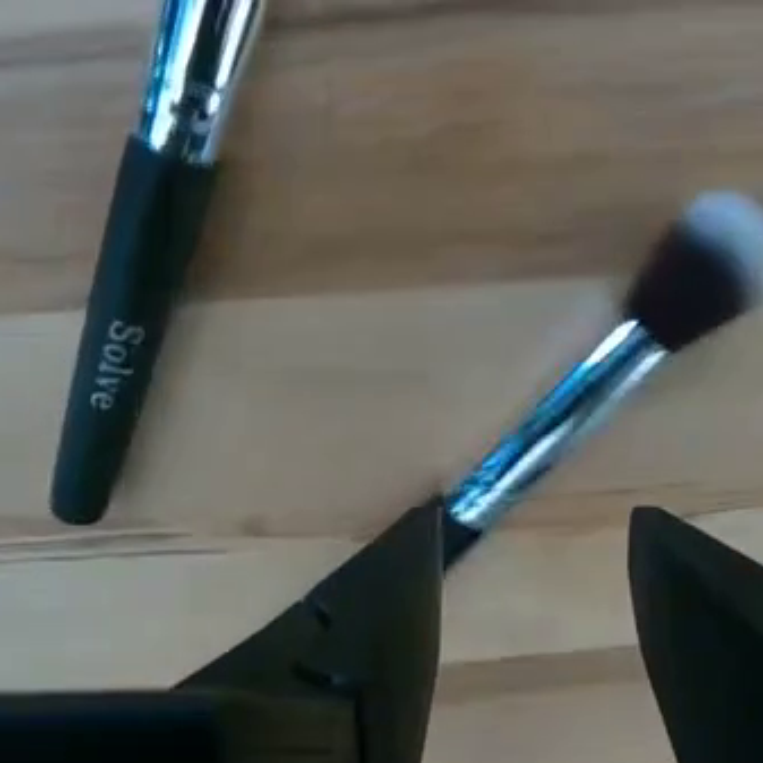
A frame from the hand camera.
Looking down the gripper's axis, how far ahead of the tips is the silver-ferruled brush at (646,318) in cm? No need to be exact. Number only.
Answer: 3
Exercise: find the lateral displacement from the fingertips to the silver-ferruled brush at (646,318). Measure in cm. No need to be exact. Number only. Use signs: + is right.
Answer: +2
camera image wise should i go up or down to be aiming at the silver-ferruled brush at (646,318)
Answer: up
